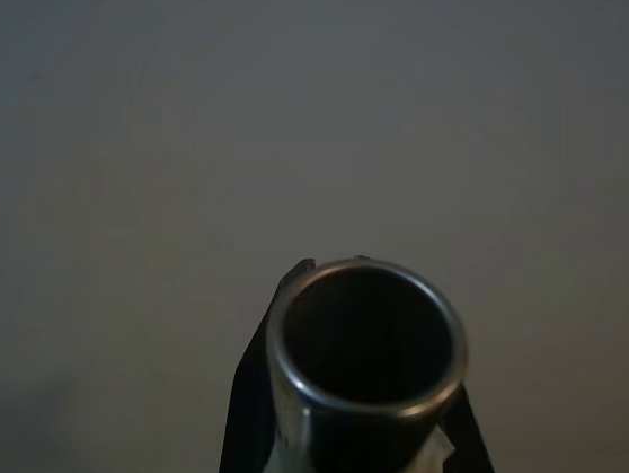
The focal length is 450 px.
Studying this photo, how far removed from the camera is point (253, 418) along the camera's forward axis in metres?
0.07

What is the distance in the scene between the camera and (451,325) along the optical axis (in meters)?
0.06

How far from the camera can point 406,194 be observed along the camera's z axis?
1.259ft

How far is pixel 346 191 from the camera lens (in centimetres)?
37.5

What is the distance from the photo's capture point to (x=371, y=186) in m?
0.38

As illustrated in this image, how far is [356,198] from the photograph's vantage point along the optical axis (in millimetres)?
379
